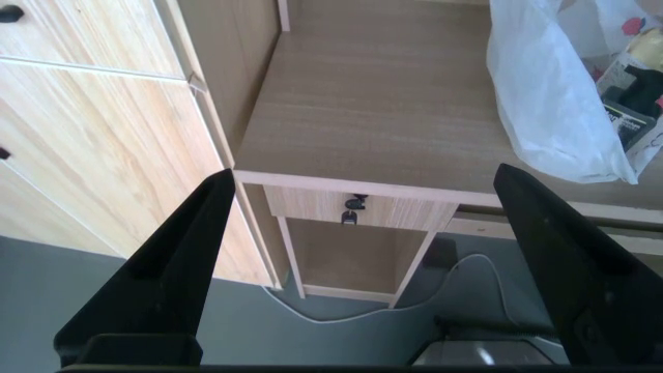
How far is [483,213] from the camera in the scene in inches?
21.27

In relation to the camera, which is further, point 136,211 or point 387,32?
point 136,211

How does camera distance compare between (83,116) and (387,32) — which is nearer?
(83,116)

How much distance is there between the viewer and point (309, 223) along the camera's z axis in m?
1.063

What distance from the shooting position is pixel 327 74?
1.857ft

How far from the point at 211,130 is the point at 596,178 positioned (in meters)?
0.506

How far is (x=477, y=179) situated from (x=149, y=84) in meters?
0.420

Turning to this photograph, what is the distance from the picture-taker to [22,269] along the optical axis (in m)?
1.122

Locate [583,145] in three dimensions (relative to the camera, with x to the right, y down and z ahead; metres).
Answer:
(0.301, -0.060, 0.407)

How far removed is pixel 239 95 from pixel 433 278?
847 mm

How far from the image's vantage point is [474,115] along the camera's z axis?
51.7 centimetres

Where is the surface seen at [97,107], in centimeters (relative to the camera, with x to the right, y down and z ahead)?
(-30.4, -11.7, 45.6)

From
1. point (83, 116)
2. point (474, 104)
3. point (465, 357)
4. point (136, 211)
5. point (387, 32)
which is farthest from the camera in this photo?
point (465, 357)

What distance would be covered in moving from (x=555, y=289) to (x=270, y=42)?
605 millimetres

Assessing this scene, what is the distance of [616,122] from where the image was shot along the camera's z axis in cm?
40.3

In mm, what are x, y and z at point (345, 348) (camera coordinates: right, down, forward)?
(47, 431, 981)

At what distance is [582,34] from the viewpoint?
50.6 cm

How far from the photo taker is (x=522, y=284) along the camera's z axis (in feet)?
3.549

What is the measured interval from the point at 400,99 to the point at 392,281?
23.18 inches

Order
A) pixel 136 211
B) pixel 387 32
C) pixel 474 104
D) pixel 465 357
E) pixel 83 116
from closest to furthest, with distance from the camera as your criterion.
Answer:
pixel 83 116 → pixel 474 104 → pixel 387 32 → pixel 136 211 → pixel 465 357

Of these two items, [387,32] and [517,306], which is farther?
[517,306]

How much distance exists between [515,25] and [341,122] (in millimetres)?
248

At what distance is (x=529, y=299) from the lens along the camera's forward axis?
105.3 cm
